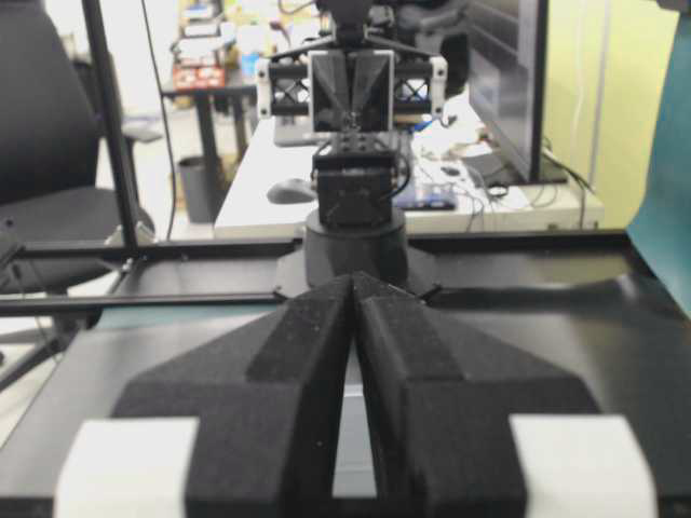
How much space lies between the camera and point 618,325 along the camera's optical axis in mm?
704

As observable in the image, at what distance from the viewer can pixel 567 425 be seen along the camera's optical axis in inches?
3.07

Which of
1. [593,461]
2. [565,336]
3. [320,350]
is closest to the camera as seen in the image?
[593,461]

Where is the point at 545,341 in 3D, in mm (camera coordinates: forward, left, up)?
(680, -198, -70)

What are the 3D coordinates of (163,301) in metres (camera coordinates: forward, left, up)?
(0.749, 0.190, -0.035)

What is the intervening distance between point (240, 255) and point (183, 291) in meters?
0.10

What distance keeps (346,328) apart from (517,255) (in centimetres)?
73.6

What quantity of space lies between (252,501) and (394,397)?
25 millimetres

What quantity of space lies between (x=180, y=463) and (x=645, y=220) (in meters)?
0.88

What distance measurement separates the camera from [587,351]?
2.186ft

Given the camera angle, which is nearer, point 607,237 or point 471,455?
point 471,455

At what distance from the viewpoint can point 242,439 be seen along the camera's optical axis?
7.9cm

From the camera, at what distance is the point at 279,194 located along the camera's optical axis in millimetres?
1134

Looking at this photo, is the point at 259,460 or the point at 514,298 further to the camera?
the point at 514,298

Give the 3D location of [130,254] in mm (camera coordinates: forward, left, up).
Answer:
(860, 259, 18)

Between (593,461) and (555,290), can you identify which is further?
(555,290)

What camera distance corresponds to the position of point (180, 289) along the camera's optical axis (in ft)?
2.58

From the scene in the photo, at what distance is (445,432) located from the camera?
78 millimetres

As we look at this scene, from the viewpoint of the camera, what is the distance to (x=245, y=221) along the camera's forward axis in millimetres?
1068

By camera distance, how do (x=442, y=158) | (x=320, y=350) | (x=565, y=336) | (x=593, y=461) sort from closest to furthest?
(x=593, y=461), (x=320, y=350), (x=565, y=336), (x=442, y=158)

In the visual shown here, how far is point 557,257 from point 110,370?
51.9cm

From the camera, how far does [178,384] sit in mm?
85
